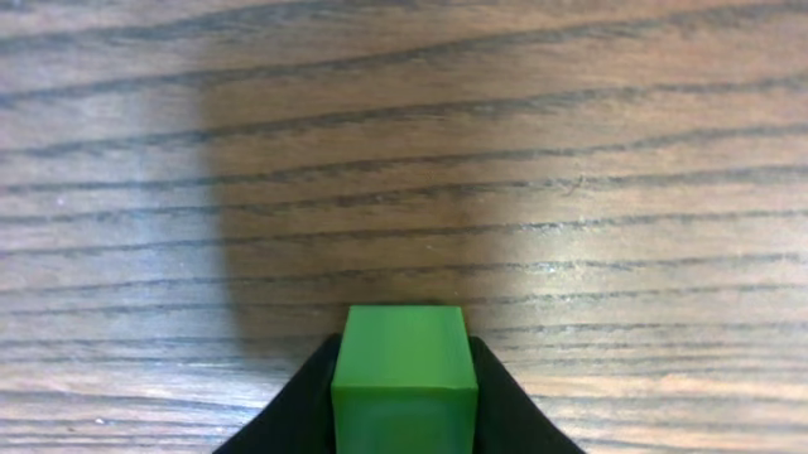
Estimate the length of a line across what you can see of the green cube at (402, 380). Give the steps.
Physical span ≈ 2.6 cm
Endpoints: (333, 380), (475, 380)
Span in pixels = 475 - 333 = 142 px
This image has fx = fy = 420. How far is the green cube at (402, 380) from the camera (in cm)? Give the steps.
Depth = focal length × physical span / span in pixels = 420 × 2.6 / 142 = 7.7 cm
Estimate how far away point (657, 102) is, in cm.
8.7
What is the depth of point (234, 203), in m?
0.094
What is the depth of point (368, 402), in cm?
7.6
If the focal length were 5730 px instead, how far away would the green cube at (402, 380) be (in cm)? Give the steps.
Depth = focal length × physical span / span in pixels = 5730 × 2.6 / 142 = 104.9 cm
